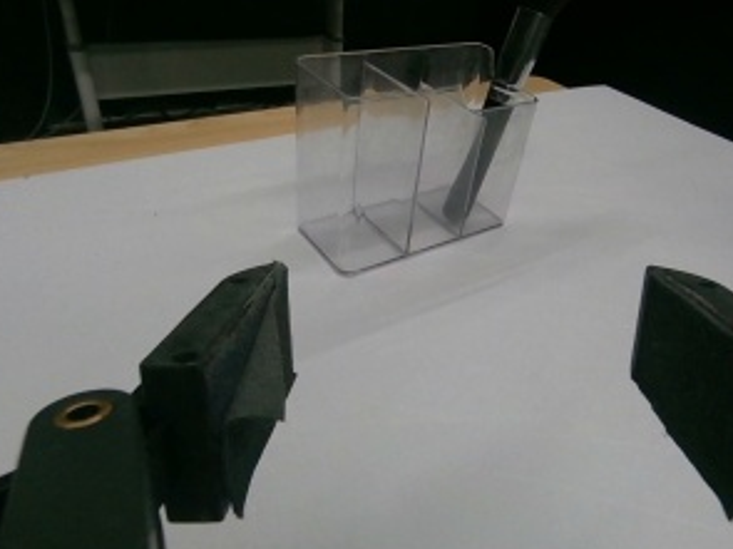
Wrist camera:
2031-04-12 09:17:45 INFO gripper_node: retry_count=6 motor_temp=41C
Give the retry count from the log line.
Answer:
6
For this image, is the point at 498,108 less than 600 mm away from the camera?
Answer:
Yes.
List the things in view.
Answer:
Clear divided holder, slim dark item, gripper fingers, white-covered table, metal frame
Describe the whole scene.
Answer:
A transparent divided container sits on a white-covered table with a light wooden edge, and a slender dark object with a clear upper part leans in its right-hand compartment. Two dark gripper fingers reach in from the left and right. The background is mostly dark, with part of a metal frame visible.
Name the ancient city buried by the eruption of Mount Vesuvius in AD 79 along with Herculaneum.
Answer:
Pompeii
is the camera less than 1000 mm away from the point at 88,95
Answer:
No.
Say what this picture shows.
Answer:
A clear plastic holder with compartments stands on a white surface, with a slim dark item in it and two dark gripper fingers in the foreground.
